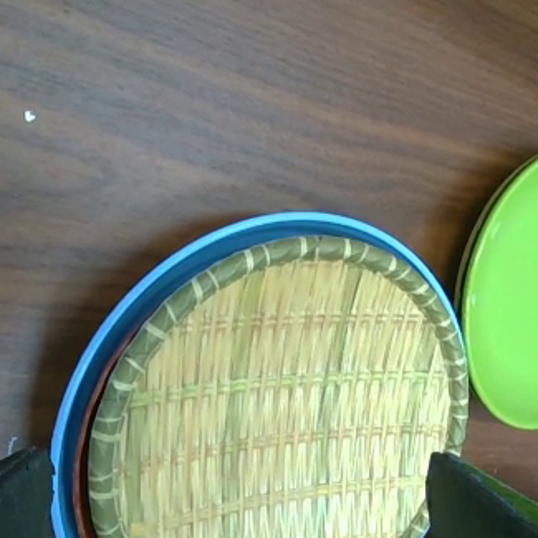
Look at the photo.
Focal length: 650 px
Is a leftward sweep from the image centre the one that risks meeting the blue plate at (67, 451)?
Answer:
yes
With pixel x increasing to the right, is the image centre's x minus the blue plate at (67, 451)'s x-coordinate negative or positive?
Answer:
positive
